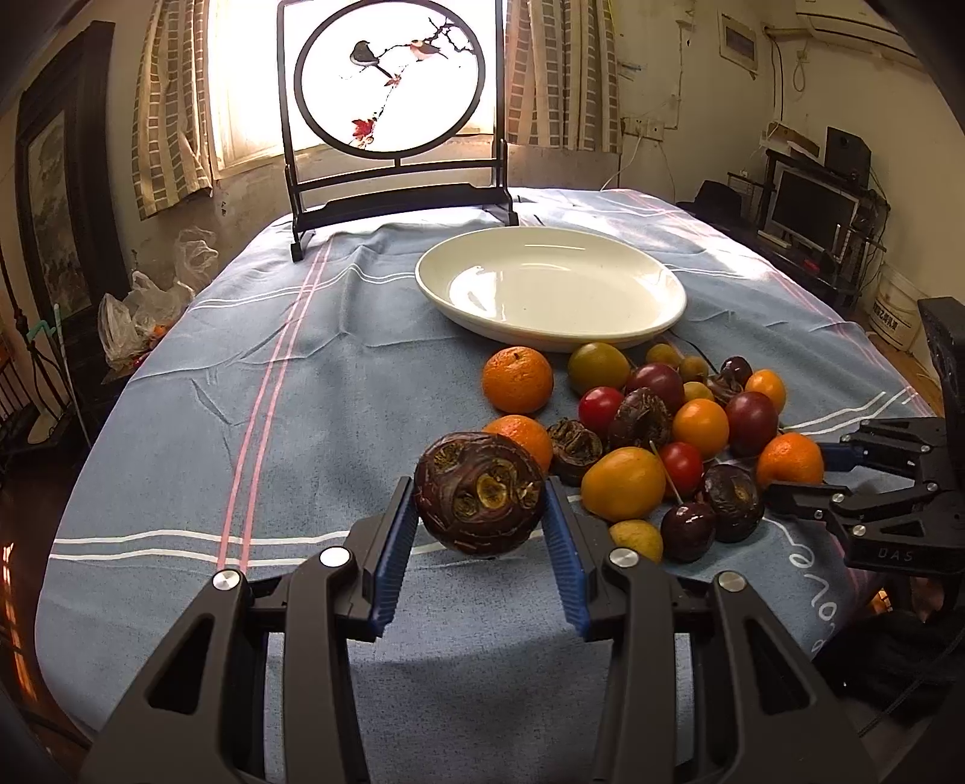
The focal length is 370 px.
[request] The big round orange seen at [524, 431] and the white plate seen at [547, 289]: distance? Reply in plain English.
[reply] Straight-line distance, the big round orange seen at [524, 431] to the white plate seen at [547, 289]: 8.6 in.
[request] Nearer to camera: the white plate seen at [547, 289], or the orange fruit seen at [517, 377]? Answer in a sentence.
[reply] Between the white plate seen at [547, 289] and the orange fruit seen at [517, 377], the one that comes first in depth is the orange fruit.
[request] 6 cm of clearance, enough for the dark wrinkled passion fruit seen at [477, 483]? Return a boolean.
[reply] True
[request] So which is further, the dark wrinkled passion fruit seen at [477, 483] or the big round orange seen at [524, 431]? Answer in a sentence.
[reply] Measured from the camera, the farther of the dark wrinkled passion fruit seen at [477, 483] and the big round orange seen at [524, 431] is the big round orange.
